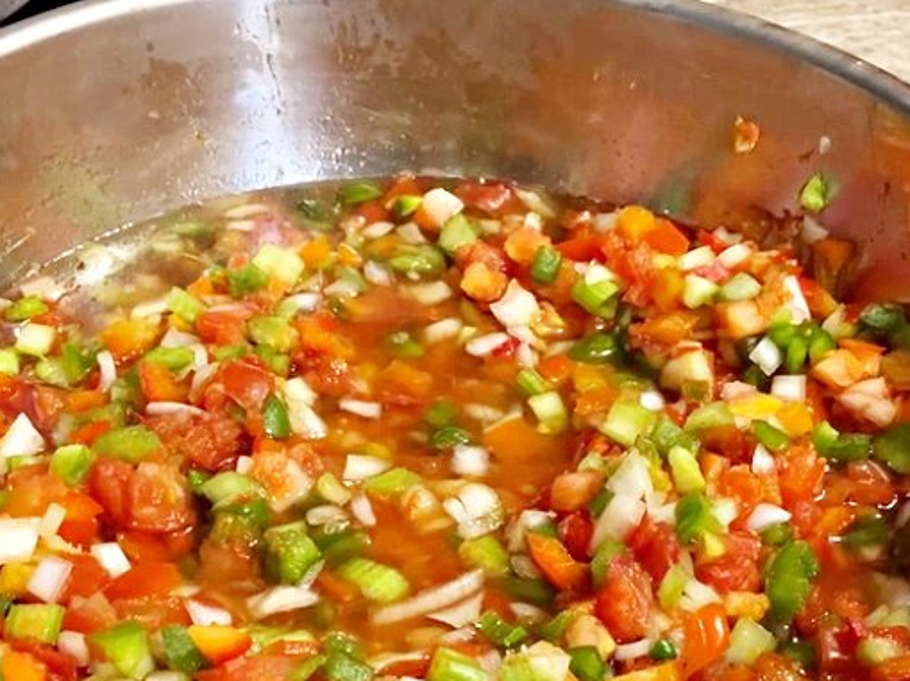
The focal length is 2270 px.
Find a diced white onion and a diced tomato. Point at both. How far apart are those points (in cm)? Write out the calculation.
Diced white onion: pixel (429, 599), depth ≈ 57.9 cm
Diced tomato: pixel (142, 496), depth ≈ 59.5 cm
Difference across the image ≈ 8.0 cm
Depth difference = 59.5 - 57.9 = 1.6 cm
Straight-line distance = sqrt(difference across the image^2 + depth difference^2) = sqrt(8.0^2 + 1.6^2) = 8.2 cm
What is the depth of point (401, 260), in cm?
69.4
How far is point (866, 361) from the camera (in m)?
0.642
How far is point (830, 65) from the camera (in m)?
0.658
